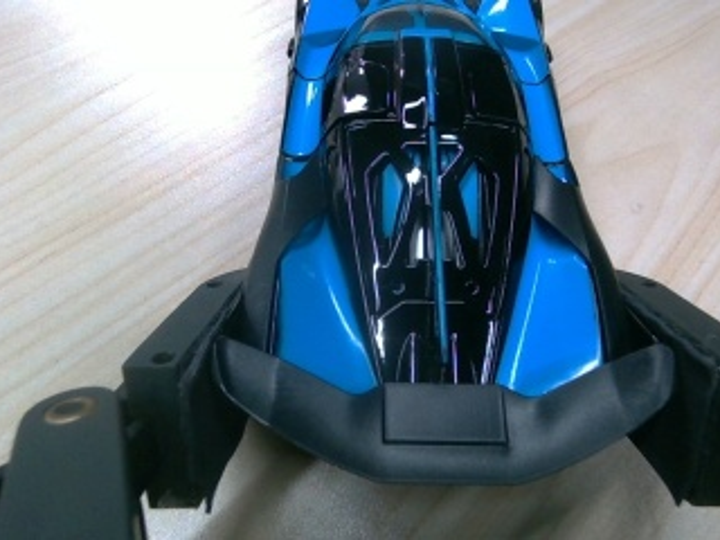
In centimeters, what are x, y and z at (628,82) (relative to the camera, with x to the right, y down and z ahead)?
(8.4, -5.9, 14.8)

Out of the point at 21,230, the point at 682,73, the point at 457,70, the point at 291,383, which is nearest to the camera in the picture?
the point at 291,383

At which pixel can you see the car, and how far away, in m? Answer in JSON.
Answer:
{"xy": [430, 203], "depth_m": 0.077}

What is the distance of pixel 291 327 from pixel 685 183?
11.7 centimetres

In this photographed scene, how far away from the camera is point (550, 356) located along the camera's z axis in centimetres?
6.9

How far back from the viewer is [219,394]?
7.3cm

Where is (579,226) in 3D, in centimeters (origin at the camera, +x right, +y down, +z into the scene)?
(3.6, -0.7, 7.9)

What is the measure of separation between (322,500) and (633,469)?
0.200ft

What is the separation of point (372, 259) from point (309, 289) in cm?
1.1

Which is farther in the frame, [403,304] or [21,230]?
[21,230]

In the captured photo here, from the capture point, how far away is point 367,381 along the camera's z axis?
0.222 ft

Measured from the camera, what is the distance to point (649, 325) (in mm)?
72

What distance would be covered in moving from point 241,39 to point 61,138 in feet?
0.209

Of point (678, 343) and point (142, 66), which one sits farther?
point (142, 66)

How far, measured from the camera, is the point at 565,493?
0.301ft

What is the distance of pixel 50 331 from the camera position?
11.2cm

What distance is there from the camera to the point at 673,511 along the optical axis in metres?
0.089

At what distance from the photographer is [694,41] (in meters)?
0.157
